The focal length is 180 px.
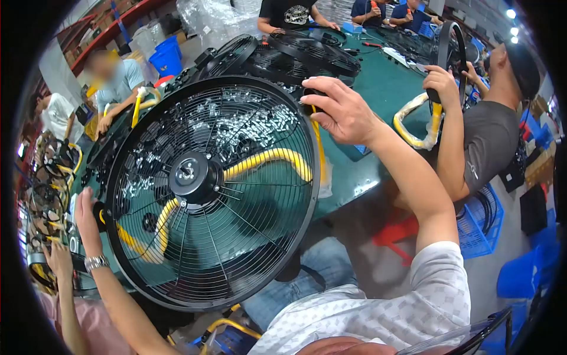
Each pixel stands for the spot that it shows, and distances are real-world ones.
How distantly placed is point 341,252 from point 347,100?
493 millimetres

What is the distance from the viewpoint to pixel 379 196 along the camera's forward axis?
1.109 m

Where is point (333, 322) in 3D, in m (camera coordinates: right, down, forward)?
(0.073, 0.240, 0.236)

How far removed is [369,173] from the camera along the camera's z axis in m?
0.500

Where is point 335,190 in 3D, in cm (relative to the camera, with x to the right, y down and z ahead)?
(12.4, 2.5, 49.5)

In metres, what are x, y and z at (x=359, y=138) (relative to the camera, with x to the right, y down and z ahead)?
(0.111, -0.069, 0.271)

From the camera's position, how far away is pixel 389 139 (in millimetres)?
273

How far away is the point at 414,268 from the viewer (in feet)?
0.730

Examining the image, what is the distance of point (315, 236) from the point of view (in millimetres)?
1136

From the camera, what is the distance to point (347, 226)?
1.153 meters

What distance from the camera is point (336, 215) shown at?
3.891ft

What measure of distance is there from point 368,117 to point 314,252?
1.571ft

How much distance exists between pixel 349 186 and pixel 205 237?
39.0 centimetres

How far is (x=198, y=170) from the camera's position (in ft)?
0.914

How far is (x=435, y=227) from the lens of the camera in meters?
0.243
